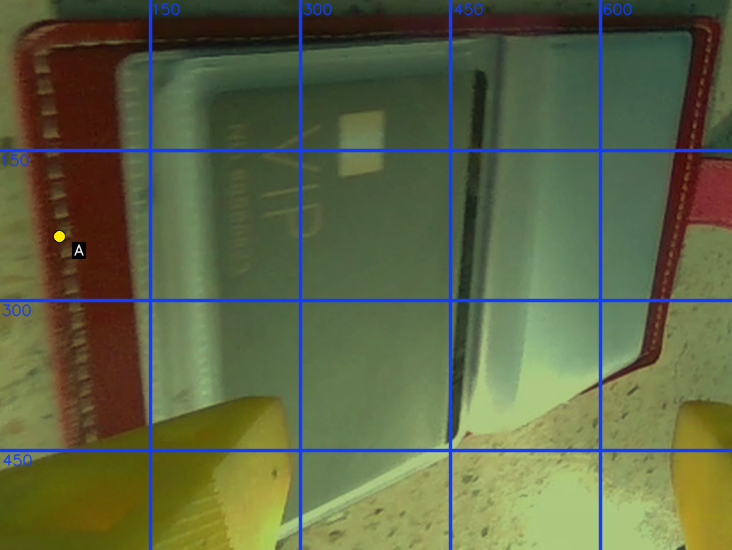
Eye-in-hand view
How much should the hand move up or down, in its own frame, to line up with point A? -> 22 millimetres up in the wrist view.
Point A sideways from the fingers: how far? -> Looks like 59 millimetres to the left.
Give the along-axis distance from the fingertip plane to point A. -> 14 millimetres more.
